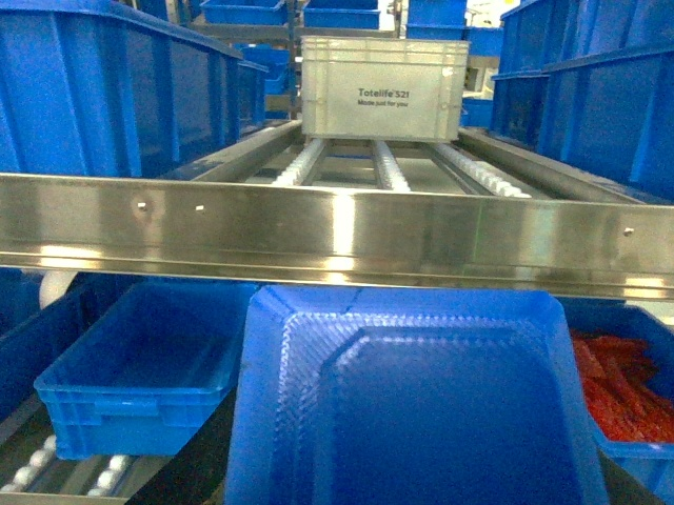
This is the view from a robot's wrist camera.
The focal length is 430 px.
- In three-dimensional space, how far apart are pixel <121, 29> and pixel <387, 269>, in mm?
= 334
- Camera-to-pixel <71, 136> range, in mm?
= 394
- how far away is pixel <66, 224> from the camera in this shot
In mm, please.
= 410
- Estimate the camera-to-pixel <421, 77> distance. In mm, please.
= 973
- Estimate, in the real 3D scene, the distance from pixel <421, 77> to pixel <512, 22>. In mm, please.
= 332
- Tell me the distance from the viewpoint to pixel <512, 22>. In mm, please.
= 1080
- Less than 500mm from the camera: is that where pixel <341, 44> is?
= Nope
